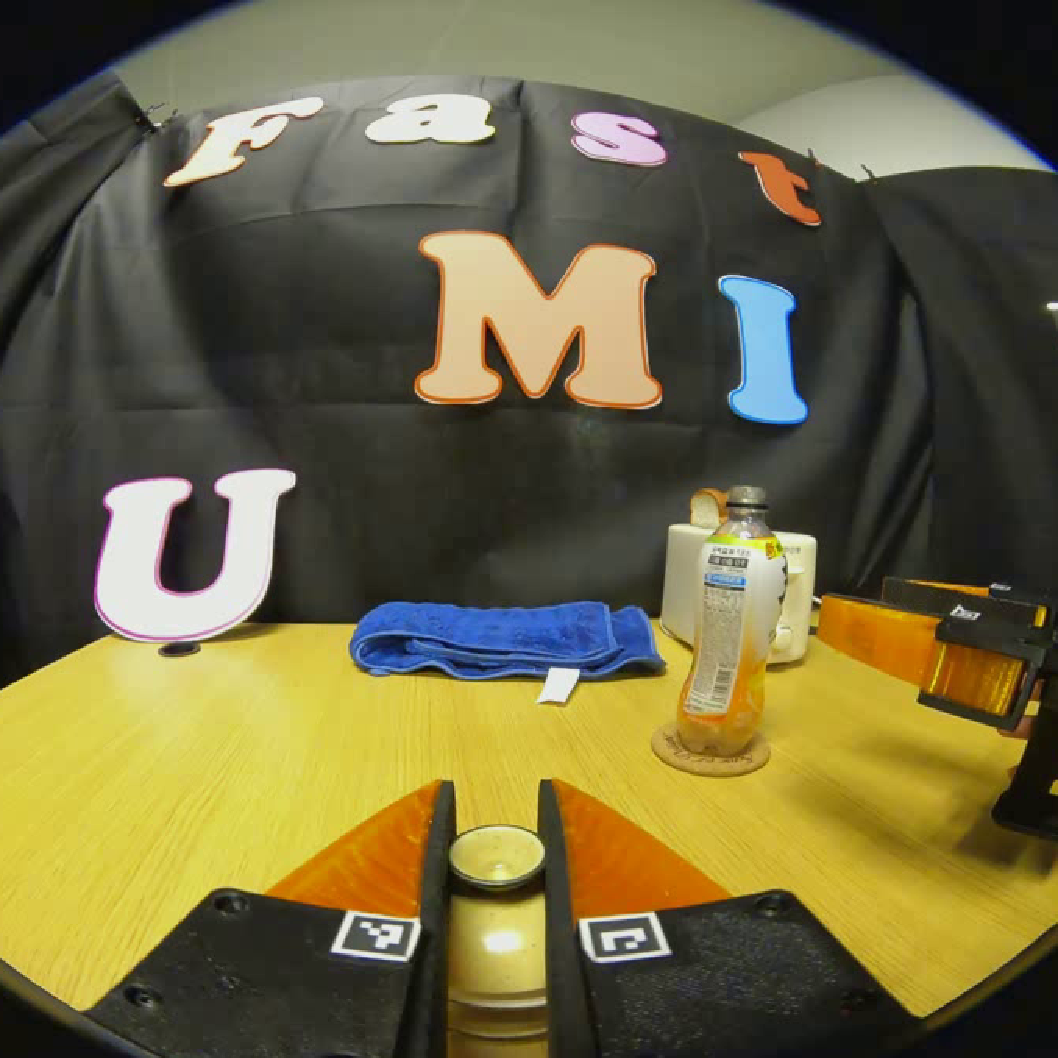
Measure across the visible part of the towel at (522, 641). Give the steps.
True size ≈ 33.1 cm
Edges: (351, 641), (654, 641)
Size in pixels = 654 - 351 = 303 px
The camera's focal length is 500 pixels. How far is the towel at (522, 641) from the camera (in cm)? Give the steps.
Distance from the camera = focal length · true size / size in pixels = 500 · 33.1 / 303 = 54.6 cm
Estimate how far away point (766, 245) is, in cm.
60.9
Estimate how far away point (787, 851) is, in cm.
18.0
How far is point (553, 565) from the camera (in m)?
0.689
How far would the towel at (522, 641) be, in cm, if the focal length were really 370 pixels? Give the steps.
Distance from the camera = focal length · true size / size in pixels = 370 · 33.1 / 303 = 40.4 cm
